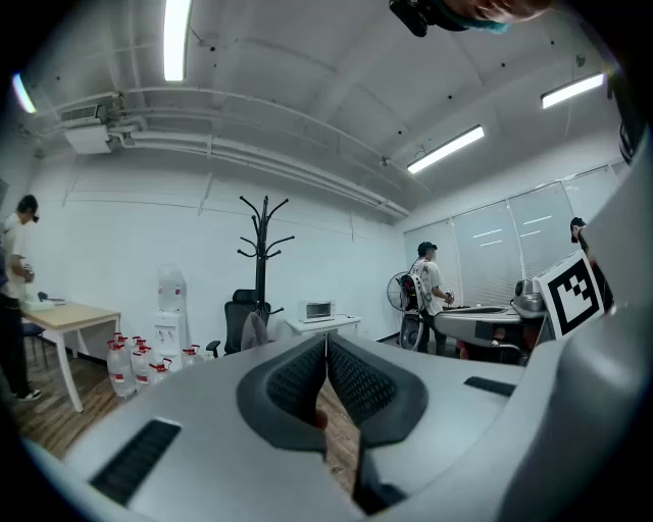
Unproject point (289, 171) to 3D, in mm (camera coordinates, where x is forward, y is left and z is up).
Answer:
(2018, 523, 1229)

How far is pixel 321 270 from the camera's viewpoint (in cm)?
249.1

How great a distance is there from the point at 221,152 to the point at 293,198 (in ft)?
4.214

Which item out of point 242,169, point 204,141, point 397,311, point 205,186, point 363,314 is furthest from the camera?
point 397,311

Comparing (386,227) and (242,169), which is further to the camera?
(386,227)

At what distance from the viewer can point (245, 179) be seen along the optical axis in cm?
211.4

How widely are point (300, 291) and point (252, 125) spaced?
8.196 ft

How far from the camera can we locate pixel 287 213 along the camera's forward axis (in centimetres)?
238.1

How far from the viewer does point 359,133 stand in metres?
2.303

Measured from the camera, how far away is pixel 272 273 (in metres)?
2.086

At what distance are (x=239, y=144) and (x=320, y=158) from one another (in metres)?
1.569

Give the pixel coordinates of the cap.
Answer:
[425,247]

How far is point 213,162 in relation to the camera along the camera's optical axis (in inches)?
73.46

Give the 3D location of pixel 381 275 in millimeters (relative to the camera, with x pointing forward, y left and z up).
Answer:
(3199, -1184, -394)

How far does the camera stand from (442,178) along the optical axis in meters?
2.752

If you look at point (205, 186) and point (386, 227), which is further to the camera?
point (386, 227)

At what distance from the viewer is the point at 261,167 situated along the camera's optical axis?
1.891 m

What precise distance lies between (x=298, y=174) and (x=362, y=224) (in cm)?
171.3
